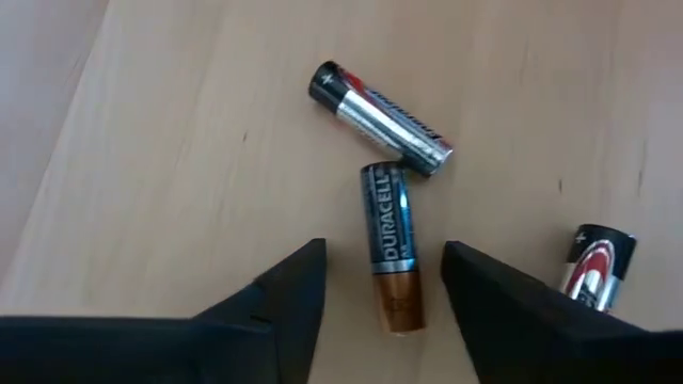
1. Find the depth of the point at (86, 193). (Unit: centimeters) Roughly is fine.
The camera is 11 cm from the point at (86, 193).
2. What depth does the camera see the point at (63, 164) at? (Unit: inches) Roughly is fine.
That's 5 in.
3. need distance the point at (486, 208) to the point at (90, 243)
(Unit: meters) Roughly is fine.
I get 0.13 m.
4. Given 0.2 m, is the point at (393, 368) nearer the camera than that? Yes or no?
yes
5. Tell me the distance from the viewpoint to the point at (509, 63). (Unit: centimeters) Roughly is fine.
That's 11 cm.
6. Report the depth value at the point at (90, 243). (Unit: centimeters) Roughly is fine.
Around 11 cm.
